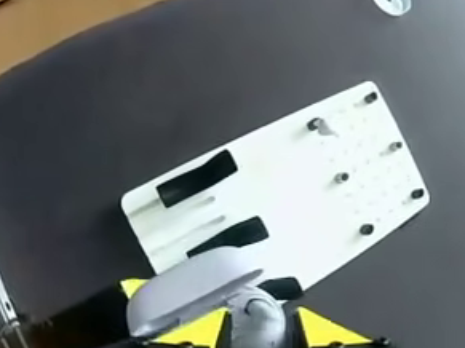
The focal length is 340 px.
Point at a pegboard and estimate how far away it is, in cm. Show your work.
Position in the image: (321, 217)
Edges: (246, 136), (315, 283)
Size in the image = √((315 − 246)² + (283 − 136)²) = 162 px
Real size ≈ 15.8 cm
Distance from the camera = focal length × real size / size in the image = 340 × 15.8 / 162 = 33.2 cm
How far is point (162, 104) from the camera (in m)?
0.304
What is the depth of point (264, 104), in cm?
33.2
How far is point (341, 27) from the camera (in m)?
0.369
